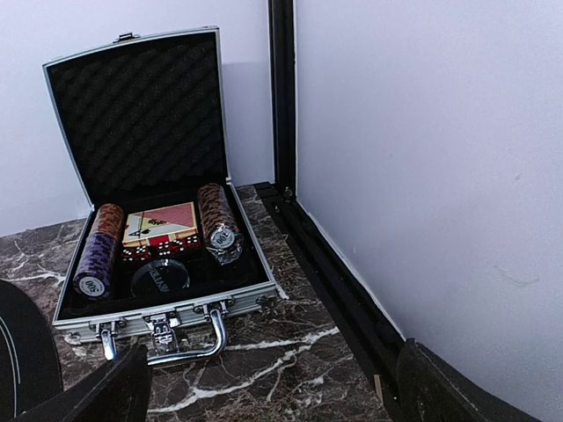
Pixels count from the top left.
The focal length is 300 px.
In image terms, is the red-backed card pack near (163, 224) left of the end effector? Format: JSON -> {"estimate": true}
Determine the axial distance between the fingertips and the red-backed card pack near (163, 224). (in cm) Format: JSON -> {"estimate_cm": 23.5}
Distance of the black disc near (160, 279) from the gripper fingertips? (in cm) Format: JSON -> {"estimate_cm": 21.7}
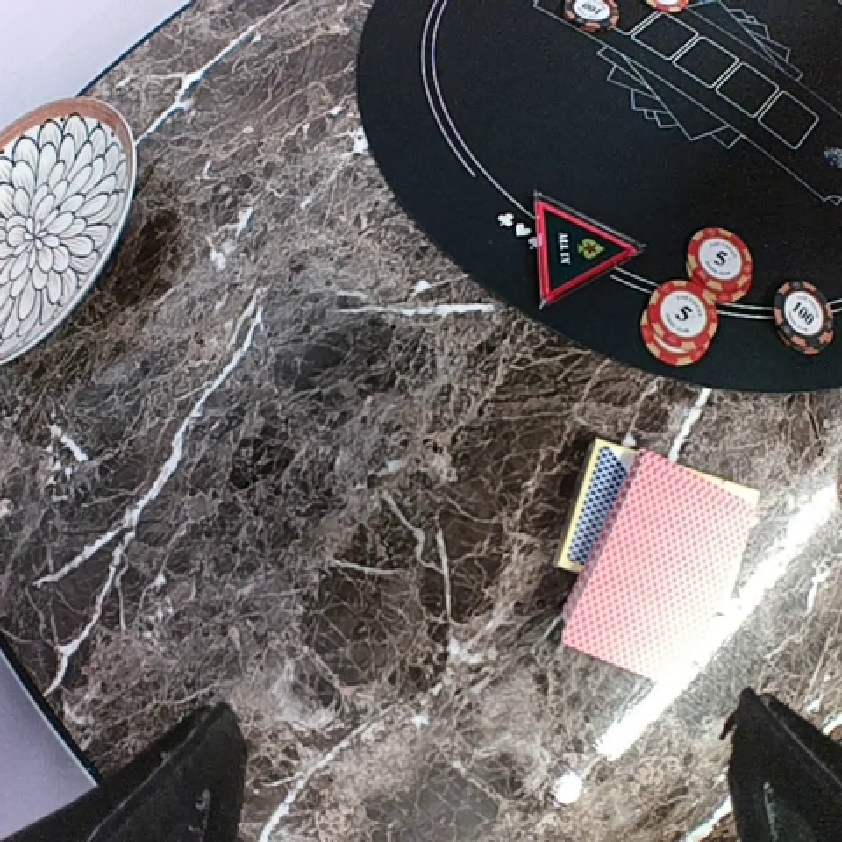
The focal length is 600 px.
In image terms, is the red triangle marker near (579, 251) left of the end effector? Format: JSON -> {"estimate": false}
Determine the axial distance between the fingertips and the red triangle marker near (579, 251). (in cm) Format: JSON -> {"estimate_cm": 26.8}
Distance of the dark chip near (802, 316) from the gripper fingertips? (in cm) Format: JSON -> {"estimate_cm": 30.3}
